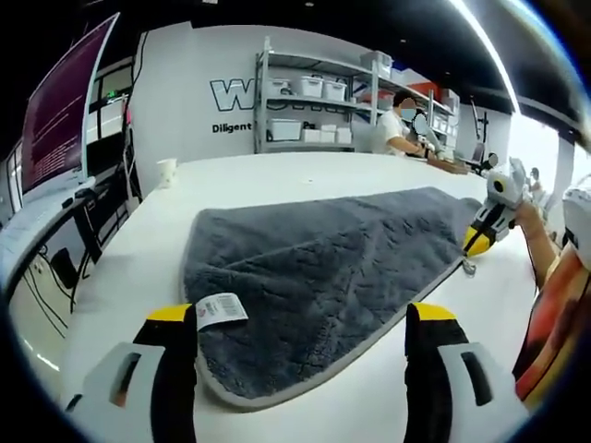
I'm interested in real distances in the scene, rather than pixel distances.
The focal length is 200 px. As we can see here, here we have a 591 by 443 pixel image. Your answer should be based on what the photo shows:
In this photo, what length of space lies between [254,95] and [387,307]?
110.99 inches

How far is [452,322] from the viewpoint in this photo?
0.06m

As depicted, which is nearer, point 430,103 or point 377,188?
point 377,188

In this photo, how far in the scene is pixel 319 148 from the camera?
111.17 inches

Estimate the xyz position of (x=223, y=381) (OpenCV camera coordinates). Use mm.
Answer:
(-55, 115, 96)

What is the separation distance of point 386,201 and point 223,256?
14.26 inches

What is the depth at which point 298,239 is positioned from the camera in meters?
0.27

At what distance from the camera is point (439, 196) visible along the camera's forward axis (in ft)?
1.59

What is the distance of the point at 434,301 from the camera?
0.17m

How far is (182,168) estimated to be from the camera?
771mm

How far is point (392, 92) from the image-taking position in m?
2.75

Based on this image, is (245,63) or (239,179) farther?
(245,63)

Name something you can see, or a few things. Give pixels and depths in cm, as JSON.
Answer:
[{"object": "white worktop", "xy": [277, 171], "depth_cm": 65.7}, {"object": "white care label", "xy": [221, 309], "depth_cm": 14.9}, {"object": "grey towel", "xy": [314, 268], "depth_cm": 21.2}, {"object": "paper cup", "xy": [166, 171], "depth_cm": 47.5}]

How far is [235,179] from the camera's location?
0.56 meters

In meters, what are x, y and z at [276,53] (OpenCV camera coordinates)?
(-0.252, -1.842, 1.561)

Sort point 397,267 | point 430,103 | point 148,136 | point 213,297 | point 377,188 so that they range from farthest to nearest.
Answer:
point 430,103, point 148,136, point 377,188, point 397,267, point 213,297

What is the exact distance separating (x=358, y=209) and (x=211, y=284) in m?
0.30

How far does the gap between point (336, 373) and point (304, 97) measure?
2.31 m
